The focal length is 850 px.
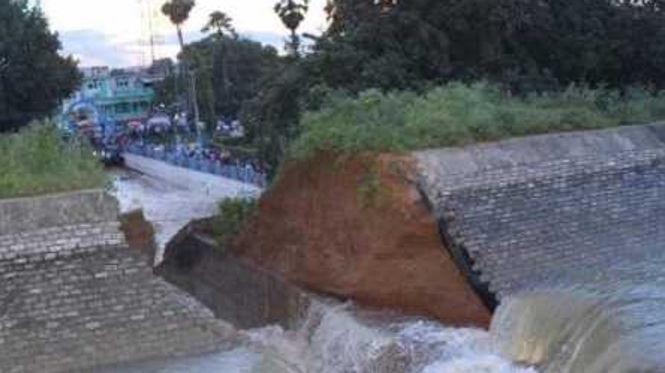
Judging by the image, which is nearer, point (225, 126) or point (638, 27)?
point (638, 27)

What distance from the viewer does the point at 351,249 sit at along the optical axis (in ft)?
36.3

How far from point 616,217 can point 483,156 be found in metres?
2.05

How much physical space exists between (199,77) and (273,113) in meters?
34.8

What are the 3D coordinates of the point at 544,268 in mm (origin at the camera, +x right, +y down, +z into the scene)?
(2663, 1038, 10796)

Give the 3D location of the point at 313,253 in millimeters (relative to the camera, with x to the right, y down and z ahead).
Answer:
(-259, 925, 11617)

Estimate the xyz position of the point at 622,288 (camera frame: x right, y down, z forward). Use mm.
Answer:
(3326, 1171, 9895)

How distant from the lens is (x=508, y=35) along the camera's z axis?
19309 millimetres

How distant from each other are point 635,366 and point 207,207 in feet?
51.5

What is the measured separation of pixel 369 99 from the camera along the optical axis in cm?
1260

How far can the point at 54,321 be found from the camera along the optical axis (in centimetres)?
914

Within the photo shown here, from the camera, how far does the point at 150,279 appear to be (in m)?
9.60

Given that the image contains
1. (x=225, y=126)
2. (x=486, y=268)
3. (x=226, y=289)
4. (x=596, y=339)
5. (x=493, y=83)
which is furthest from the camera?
(x=225, y=126)

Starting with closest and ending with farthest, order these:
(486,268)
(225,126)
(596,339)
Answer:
(596,339) → (486,268) → (225,126)

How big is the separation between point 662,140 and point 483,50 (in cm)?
584

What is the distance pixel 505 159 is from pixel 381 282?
2735mm

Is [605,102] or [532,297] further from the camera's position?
[605,102]

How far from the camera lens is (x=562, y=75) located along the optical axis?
826 inches

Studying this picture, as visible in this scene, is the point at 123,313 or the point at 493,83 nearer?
the point at 123,313

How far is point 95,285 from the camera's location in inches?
370

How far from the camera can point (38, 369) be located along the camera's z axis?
29.2 ft

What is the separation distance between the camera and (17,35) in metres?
29.3

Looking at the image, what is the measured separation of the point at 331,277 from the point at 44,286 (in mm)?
3738
